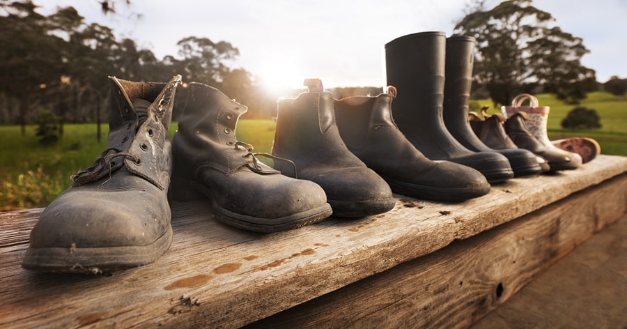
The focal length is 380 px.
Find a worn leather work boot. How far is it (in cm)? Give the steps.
Position in the image: (114, 192)
Opposite edges: (74, 271), (177, 76)
Size in the image = sqrt((177 - 74)^2 + (271 - 76)^2) = 221 px
Actual size ≈ 19.0 cm
Depth = focal length * actual size / size in the image = 380 * 19.0 / 221 = 32.7 cm
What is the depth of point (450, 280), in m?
0.495
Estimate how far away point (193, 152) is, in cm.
48.4
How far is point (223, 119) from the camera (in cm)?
49.6
